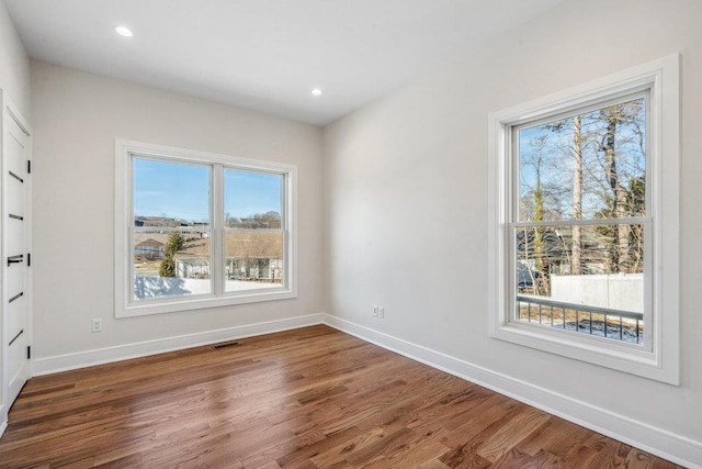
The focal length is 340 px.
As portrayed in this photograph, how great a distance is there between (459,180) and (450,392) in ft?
5.78

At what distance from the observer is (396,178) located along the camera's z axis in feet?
12.0

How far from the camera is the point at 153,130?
360 centimetres

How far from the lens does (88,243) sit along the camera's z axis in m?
3.27

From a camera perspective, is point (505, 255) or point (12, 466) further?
point (505, 255)

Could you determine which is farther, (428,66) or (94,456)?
(428,66)

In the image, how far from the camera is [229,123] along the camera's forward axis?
410cm

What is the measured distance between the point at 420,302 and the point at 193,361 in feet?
7.65

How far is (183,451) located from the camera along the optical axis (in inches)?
76.8

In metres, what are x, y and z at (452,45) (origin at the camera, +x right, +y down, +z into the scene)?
(0.86, -1.59, 2.86)

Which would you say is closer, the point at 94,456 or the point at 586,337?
the point at 94,456

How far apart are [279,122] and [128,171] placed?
6.10 feet

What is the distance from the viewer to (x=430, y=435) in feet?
6.96

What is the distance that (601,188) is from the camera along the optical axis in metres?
2.28

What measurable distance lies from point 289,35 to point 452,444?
3138mm

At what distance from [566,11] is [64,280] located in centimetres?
465

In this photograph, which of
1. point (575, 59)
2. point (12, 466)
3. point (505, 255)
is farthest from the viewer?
point (505, 255)

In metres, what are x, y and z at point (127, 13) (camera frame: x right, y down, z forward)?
(-1.62, -1.60, 2.45)

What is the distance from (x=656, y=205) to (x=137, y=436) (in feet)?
11.1

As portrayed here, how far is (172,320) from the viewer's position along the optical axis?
147 inches

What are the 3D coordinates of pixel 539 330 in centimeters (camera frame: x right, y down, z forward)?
(143, 72, 257)

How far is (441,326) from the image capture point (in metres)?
3.16

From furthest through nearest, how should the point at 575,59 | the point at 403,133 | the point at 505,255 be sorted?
the point at 403,133 → the point at 505,255 → the point at 575,59
